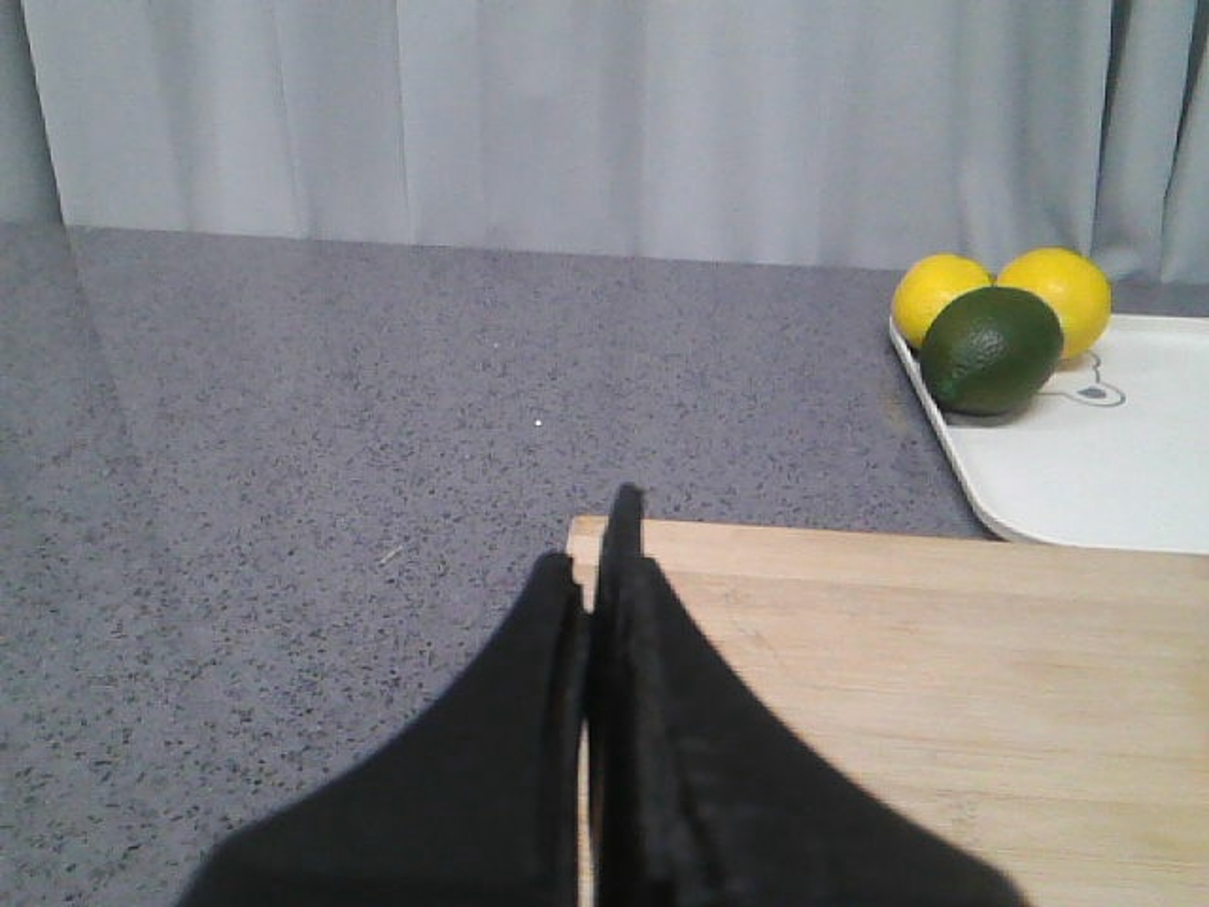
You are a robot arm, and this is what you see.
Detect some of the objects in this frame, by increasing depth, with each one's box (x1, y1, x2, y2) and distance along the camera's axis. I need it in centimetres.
- wooden cutting board: [644, 520, 1209, 907], 31.1 cm
- white tray: [890, 316, 1209, 554], 48.5 cm
- yellow lemon: [996, 248, 1111, 359], 54.2 cm
- yellow lemon: [892, 253, 992, 350], 56.3 cm

